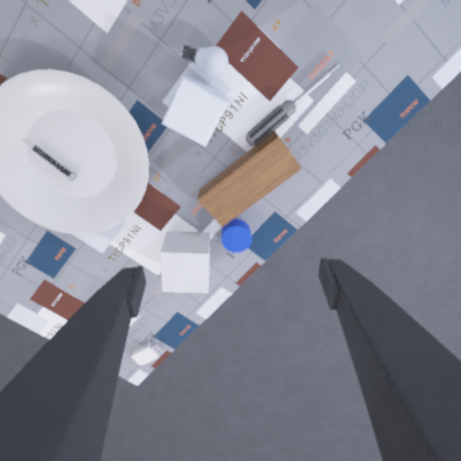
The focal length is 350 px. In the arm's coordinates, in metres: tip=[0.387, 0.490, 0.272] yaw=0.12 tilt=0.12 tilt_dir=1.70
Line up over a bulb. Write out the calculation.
Bulb: at (206, 59)
Spot straight below the gripper: (227, 147)
Gap right in the picture ≈ -0.012 m
Gap up in the picture ≈ 0.074 m
Picture right, in the arm's axes = (cos(yaw), sin(yaw)) = (cos(0.12), sin(0.12)) = (0.993, 0.120)
Picture up, in the arm's axes = (-sin(yaw), cos(yaw)) = (-0.120, 0.993)
Move = gap right * picture right + gap up * picture up = -0.012 * (0.993, 0.120) + 0.074 * (-0.120, 0.993) = (-0.021, 0.072) m
Goal = tip + move = (0.387, 0.490) + (-0.021, 0.072) = (0.366, 0.562) m
Length of the move = sqrt((-0.021)^2 + 0.072^2) = 0.075 m
Lined up to begin with (within 0.02 m)? 0.075 >= 0.02, so no
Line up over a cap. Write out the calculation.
Cap: at (236, 236)
Spot straight below the gripper: (227, 147)
Gap right in the picture ≈ 0.005 m
Gap up in the picture ≈ -0.082 m
Picture right, in the arm's axes = (cos(yaw), sin(yaw)) = (cos(0.12), sin(0.12)) = (0.993, 0.120)
Picture up, in the arm's axes = (-sin(yaw), cos(yaw)) = (-0.120, 0.993)
Move = gap right * picture right + gap up * picture up = 0.005 * (0.993, 0.120) + (-0.082) * (-0.120, 0.993) = (0.015, -0.081) m
Goal = tip + move = (0.387, 0.490) + (0.015, -0.081) = (0.402, 0.409) m
Length of the move = sqrt(0.015^2 + (-0.081)^2) = 0.082 m
Lined up to begin with (within 0.02 m)? 0.082 >= 0.02, so no
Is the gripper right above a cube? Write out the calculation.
Cube: at (195, 110)
Spot straight below the gripper: (227, 147)
Gap right in the picture ≈ -0.022 m
Gap up in the picture ≈ 0.039 m
Picture right, in the arm's axes = (cos(yaw), sin(yaw)) = (cos(0.12), sin(0.12)) = (0.993, 0.120)
Picture up, in the arm's axes = (-sin(yaw), cos(yaw)) = (-0.120, 0.993)
Move = gap right * picture right + gap up * picture up = -0.022 * (0.993, 0.120) + 0.039 * (-0.120, 0.993) = (-0.027, 0.036) m
Goal = tip + move = (0.387, 0.490) + (-0.027, 0.036) = (0.360, 0.526) m
Length of the move = sqrt((-0.027)^2 + 0.036^2) = 0.045 m
Lined up (within 0.02 m)? 0.045 >= 0.02, so no
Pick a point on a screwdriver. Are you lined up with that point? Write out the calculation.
Screwdriver: at (281, 114)
Spot straight below the gripper: (227, 147)
Gap right in the picture ≈ 0.047 m
Gap up in the picture ≈ 0.030 m
Picture right, in the arm's axes = (cos(yaw), sin(yaw)) = (cos(0.12), sin(0.12)) = (0.993, 0.120)
Picture up, in the arm's axes = (-sin(yaw), cos(yaw)) = (-0.120, 0.993)
Move = gap right * picture right + gap up * picture up = 0.047 * (0.993, 0.120) + 0.030 * (-0.120, 0.993) = (0.043, 0.035) m
Goal = tip + move = (0.387, 0.490) + (0.043, 0.035) = (0.430, 0.525) m
Length of the move = sqrt(0.043^2 + 0.035^2) = 0.055 m
Lined up (within 0.02 m)? 0.055 >= 0.02, so no
